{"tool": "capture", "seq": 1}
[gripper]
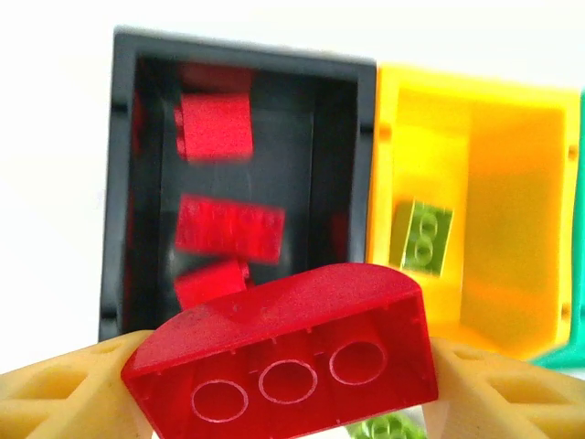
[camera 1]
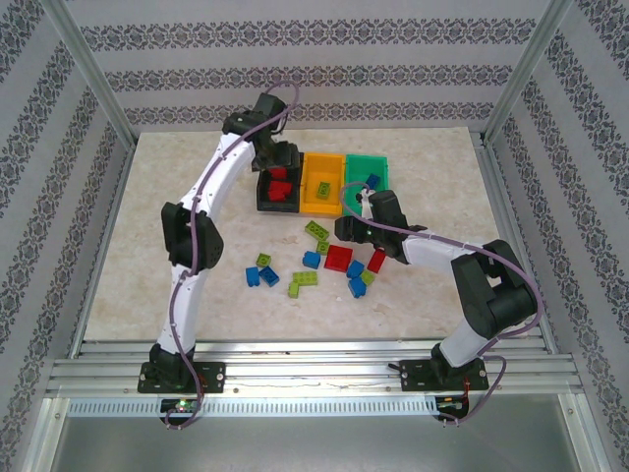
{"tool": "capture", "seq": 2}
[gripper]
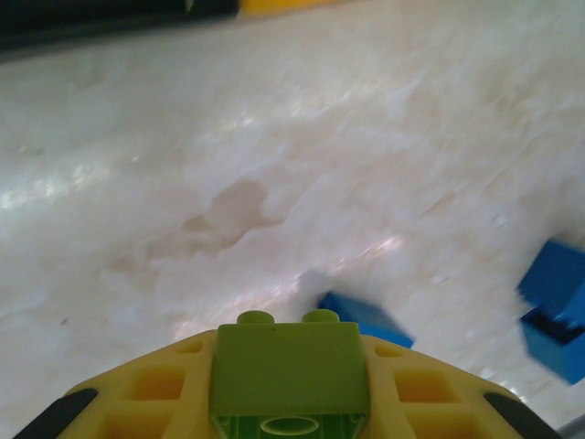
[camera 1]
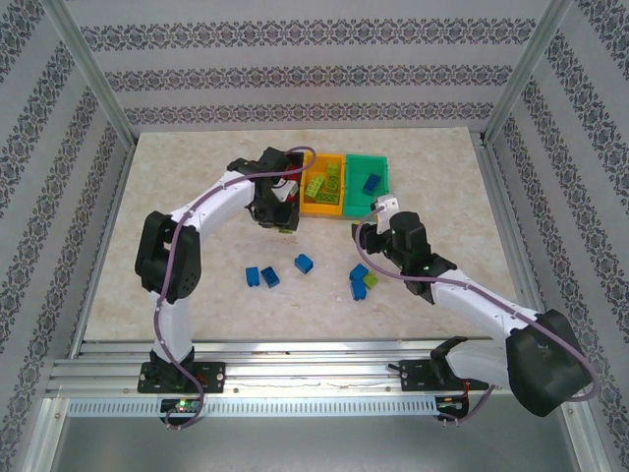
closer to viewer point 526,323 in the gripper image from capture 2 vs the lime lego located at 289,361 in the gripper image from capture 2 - The lime lego located at 289,361 in the gripper image from capture 2.
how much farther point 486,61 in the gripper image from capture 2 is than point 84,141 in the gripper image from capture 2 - 4 centimetres.
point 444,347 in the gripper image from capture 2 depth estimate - 23 centimetres.
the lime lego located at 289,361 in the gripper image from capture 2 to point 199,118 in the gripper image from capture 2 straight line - 11 centimetres.
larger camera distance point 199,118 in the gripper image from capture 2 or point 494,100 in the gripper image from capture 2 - Point 494,100 in the gripper image from capture 2.
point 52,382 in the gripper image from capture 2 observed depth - 16 centimetres.
